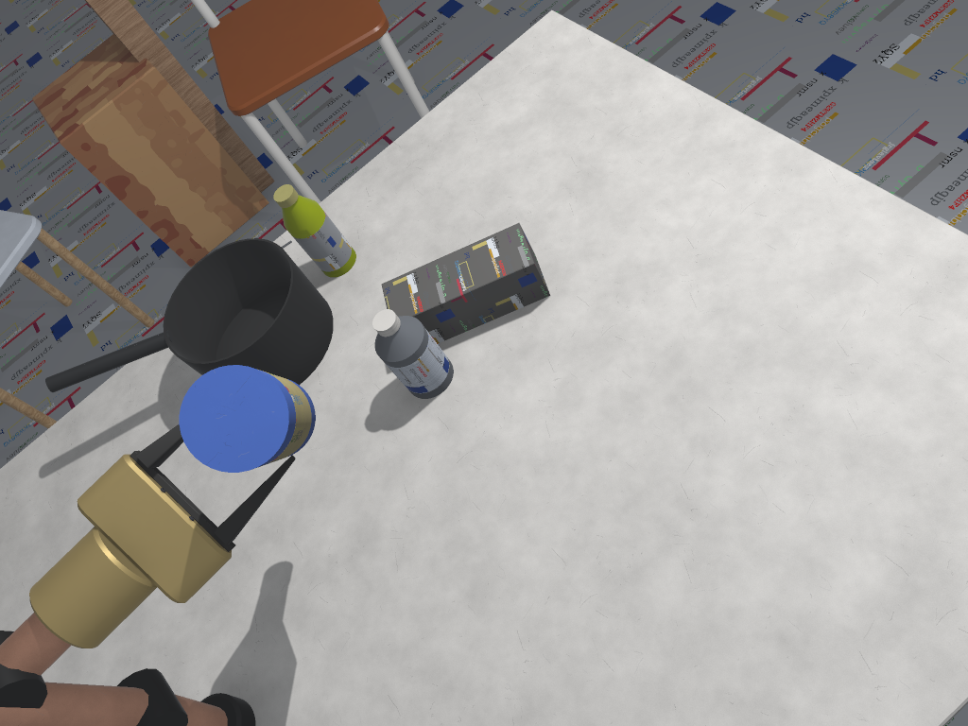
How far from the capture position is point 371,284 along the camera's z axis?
4.031 feet

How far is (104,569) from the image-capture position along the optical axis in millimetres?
700

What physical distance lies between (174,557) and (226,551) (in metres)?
0.042

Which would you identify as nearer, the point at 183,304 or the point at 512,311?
the point at 512,311

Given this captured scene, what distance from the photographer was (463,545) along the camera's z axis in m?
0.973

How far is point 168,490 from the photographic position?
0.738m

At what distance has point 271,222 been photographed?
2.521 metres

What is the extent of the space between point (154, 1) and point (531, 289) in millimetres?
3077

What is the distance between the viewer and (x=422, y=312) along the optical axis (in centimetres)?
107.4

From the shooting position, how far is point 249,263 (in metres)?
1.234

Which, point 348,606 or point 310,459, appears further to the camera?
point 310,459

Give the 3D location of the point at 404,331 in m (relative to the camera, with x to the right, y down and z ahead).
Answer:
(-0.094, -0.037, 1.009)

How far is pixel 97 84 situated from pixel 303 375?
4.780 feet

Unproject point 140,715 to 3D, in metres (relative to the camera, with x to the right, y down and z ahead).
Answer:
(-0.326, 0.334, 0.815)

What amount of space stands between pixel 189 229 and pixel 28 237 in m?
0.457

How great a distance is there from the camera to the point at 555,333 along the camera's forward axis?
1075mm

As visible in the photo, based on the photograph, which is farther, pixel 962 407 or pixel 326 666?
pixel 326 666
